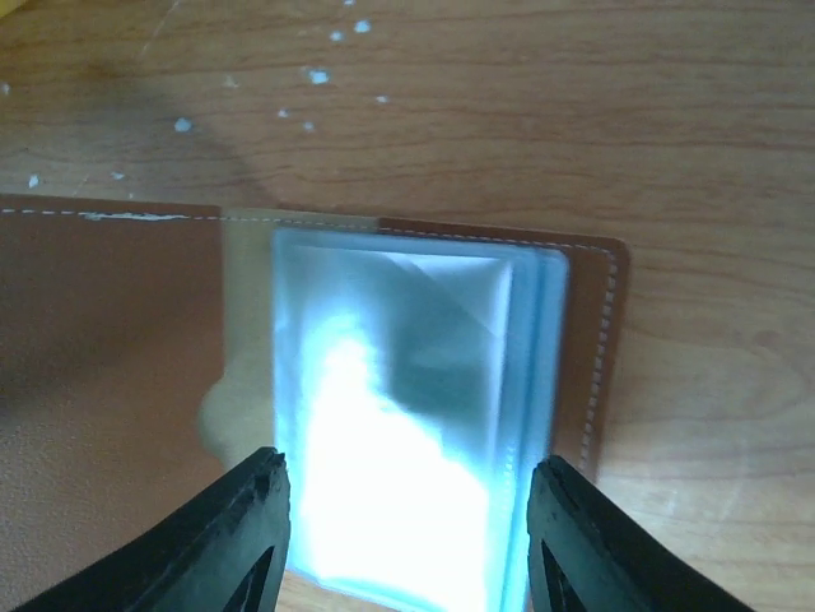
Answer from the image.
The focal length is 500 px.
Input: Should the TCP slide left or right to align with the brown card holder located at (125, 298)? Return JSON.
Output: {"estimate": "left"}
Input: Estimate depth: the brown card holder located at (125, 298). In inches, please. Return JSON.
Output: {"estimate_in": 5.8}
